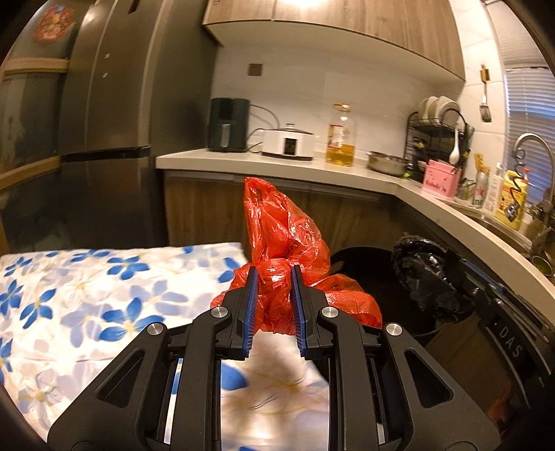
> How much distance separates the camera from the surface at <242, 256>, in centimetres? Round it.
Close to 45 cm.
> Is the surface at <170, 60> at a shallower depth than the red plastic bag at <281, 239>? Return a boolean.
False
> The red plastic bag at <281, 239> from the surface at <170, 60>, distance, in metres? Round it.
About 0.95 m.
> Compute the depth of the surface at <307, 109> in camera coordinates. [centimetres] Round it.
Close to 115 cm.
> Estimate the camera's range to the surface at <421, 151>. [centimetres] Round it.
Somewhere near 106 cm.
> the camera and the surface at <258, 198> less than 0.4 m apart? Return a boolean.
True
